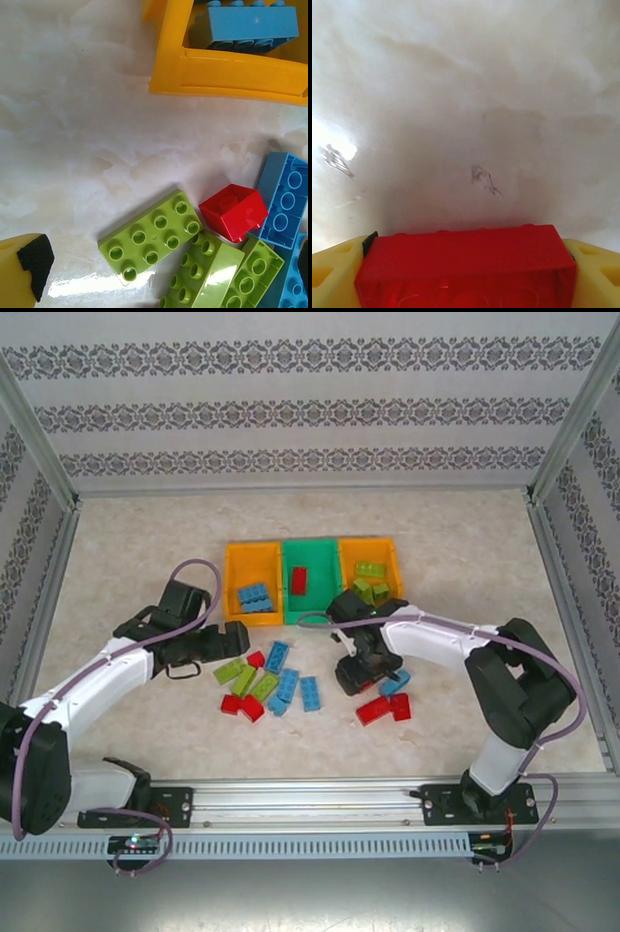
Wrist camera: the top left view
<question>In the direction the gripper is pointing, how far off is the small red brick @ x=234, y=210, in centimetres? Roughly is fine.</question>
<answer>6</answer>
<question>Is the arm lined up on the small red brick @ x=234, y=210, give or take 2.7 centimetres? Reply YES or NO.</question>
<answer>NO</answer>
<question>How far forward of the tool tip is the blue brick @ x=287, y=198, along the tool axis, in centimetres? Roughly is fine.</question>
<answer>8</answer>
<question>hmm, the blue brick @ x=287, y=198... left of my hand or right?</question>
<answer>right</answer>
